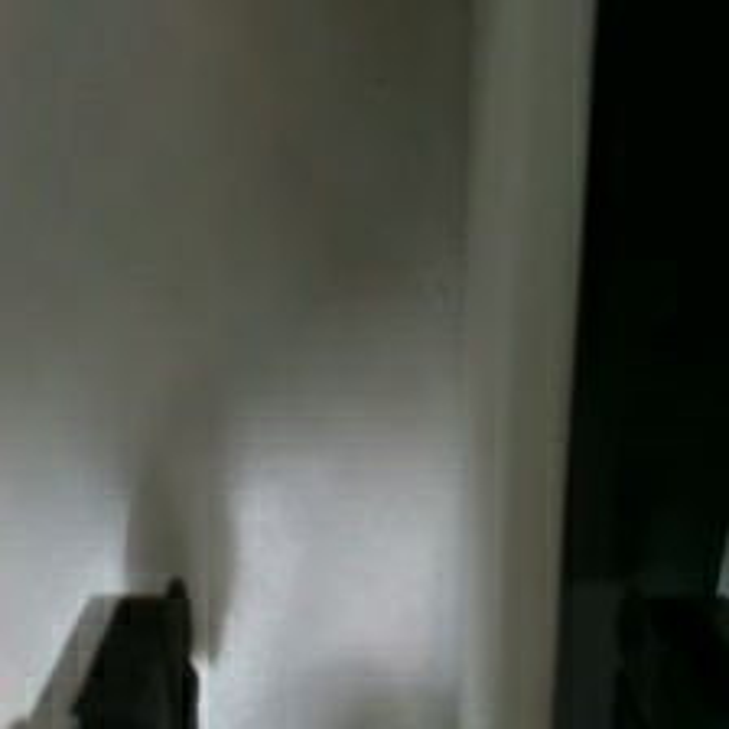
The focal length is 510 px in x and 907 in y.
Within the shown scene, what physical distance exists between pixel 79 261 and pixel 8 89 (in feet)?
0.05

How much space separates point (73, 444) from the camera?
0.273 feet

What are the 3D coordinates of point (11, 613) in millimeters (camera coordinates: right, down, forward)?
(-63, 25, 91)

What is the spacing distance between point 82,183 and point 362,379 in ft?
0.15

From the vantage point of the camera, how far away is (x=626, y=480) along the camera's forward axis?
78 millimetres

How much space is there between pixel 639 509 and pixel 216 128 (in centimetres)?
7.1

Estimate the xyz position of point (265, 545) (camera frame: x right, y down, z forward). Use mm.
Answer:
(-16, 17, 81)

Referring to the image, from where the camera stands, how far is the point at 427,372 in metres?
0.08

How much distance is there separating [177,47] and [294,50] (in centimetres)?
1.7

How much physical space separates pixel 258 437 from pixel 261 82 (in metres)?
0.03

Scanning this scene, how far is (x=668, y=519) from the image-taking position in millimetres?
79

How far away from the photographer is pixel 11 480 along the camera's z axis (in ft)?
0.28

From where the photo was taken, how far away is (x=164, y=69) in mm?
74

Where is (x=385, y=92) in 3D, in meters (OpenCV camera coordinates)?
(0.002, -0.022, 0.075)

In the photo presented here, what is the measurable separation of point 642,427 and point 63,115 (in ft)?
0.29

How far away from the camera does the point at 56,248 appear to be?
0.08 metres

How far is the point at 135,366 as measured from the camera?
0.08 meters

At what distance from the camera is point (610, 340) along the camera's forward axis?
7.4cm
